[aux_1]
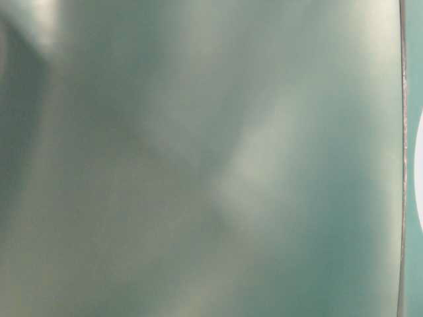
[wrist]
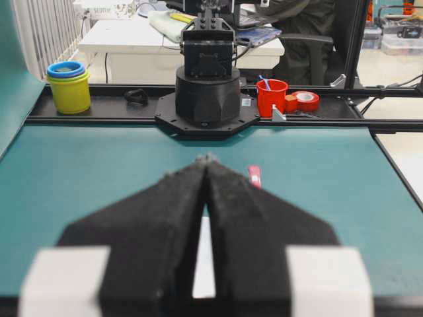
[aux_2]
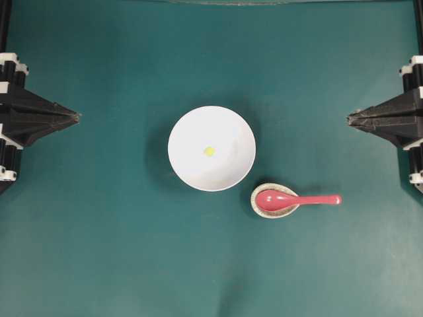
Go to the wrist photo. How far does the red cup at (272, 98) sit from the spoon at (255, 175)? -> Approx. 23.6 cm.
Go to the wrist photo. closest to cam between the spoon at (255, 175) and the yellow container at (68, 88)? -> The spoon.
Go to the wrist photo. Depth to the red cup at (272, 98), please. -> Approx. 82.7 cm.
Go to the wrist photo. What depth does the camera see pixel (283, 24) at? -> Approx. 186.5 cm.
